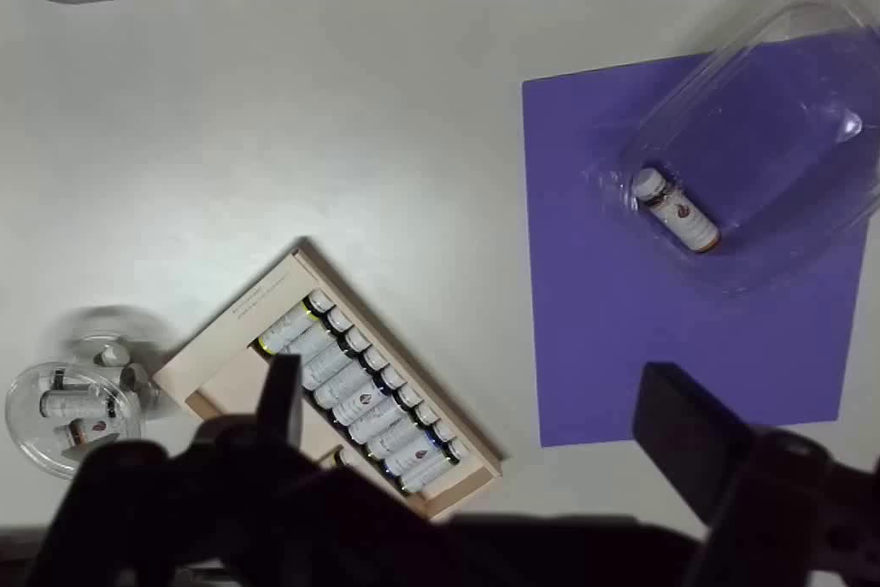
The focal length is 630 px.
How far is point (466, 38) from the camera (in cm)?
46.5
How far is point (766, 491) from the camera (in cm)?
9.5
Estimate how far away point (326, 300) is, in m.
0.528
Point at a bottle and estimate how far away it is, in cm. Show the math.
Position in the image: (658, 193)
Edges: (637, 174), (714, 246)
Size in the image = sqrt((714 - 637)^2 + (246 - 174)^2) = 105 px
Physical size ≈ 8.6 cm
Depth = focal length * physical size / size in the image = 630 * 8.6 / 105 = 51.6 cm
